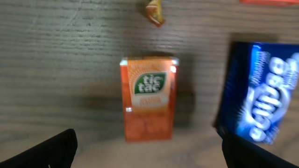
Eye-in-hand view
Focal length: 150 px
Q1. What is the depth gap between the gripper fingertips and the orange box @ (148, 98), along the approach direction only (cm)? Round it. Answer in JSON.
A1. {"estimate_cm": 2}

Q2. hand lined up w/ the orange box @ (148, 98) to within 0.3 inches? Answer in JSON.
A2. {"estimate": false}

